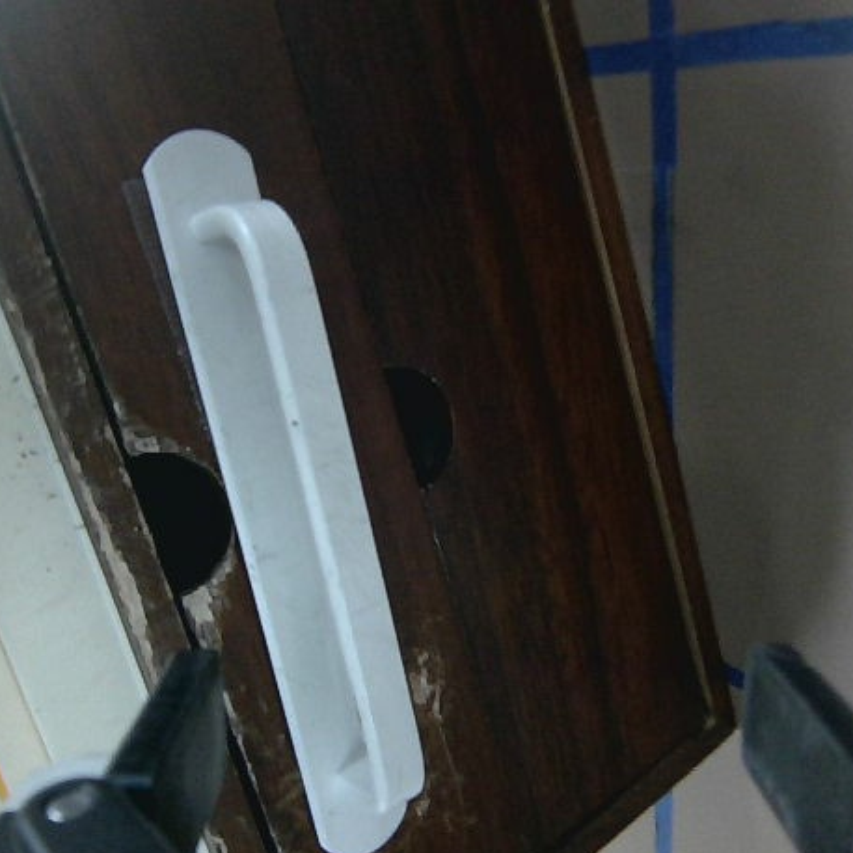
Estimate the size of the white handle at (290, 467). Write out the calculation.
Physical size ≈ 20.5 cm
Edges: (203, 130), (386, 839)
Size in pixels = sqrt((386 - 203)^2 + (839 - 130)^2) = 732 px
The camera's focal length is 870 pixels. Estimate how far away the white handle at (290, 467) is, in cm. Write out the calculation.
Depth = focal length * physical size / size in pixels = 870 * 20.5 / 732 = 24.4 cm
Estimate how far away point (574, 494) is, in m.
0.304
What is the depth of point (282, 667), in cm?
23.8
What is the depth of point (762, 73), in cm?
25.3
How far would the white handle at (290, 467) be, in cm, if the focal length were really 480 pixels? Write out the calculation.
Depth = focal length * physical size / size in pixels = 480 * 20.5 / 732 = 13.4 cm
